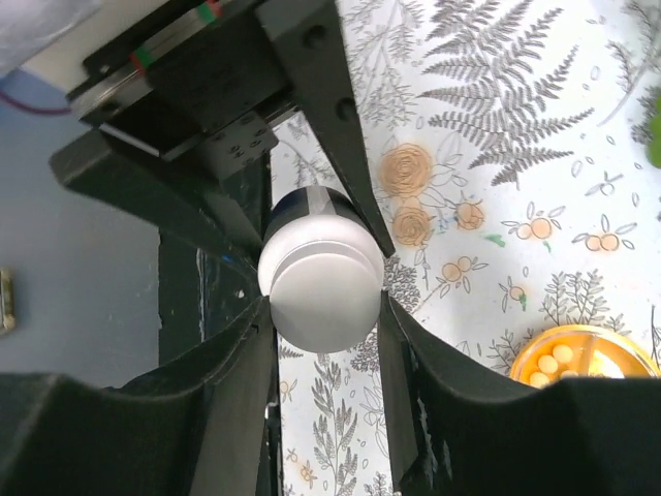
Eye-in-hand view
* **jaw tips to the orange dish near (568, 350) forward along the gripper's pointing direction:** 0.023m
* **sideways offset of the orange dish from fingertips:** Right: 0.136m
